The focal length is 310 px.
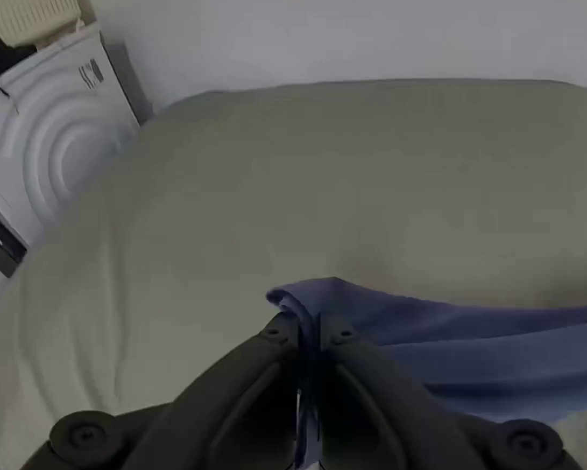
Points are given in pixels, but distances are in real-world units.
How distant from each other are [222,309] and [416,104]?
21.47 inches

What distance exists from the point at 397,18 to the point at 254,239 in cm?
65.5

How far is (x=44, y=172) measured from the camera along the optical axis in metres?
0.62

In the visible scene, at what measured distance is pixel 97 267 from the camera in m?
0.42

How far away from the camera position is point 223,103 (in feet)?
2.55

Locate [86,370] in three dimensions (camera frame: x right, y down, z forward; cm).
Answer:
(-25.3, 17.7, 30.4)

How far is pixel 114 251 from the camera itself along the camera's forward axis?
0.44 meters

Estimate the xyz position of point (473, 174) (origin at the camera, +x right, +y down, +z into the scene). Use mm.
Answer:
(263, -81, 388)

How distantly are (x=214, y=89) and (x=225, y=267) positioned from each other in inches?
29.33

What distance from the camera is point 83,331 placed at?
0.34m

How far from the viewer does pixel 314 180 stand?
1.495 feet

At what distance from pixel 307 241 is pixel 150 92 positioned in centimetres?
95.2

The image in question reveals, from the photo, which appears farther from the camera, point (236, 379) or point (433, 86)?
point (433, 86)

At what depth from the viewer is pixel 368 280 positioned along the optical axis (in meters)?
0.32

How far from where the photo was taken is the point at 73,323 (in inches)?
14.02

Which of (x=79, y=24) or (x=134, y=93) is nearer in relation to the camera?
(x=79, y=24)

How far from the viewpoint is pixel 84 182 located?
0.74 meters

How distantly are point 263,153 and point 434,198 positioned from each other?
31.3cm

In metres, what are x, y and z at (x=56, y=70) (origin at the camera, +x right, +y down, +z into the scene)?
(-0.655, -0.412, 0.581)

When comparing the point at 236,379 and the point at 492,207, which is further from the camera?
the point at 492,207

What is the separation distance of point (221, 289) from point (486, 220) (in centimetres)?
33.2

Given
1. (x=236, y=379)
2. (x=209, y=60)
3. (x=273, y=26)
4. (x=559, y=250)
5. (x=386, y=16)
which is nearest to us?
(x=236, y=379)

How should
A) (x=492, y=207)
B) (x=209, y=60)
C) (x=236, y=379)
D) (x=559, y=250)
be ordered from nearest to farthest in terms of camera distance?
(x=236, y=379) < (x=559, y=250) < (x=492, y=207) < (x=209, y=60)
